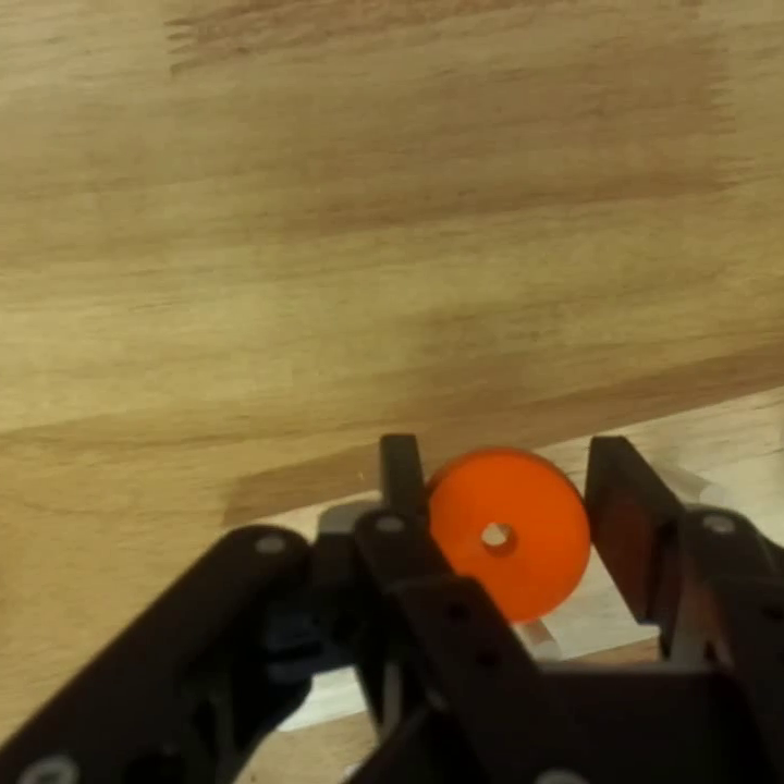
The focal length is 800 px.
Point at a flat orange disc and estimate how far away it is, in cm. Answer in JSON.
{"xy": [543, 534], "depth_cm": 16.9}
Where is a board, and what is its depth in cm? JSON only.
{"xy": [736, 436], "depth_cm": 20.6}
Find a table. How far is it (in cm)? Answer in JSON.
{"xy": [39, 273], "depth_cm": 19.7}
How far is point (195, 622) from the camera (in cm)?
10.1
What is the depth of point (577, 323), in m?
0.203
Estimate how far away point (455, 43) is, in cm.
19.4
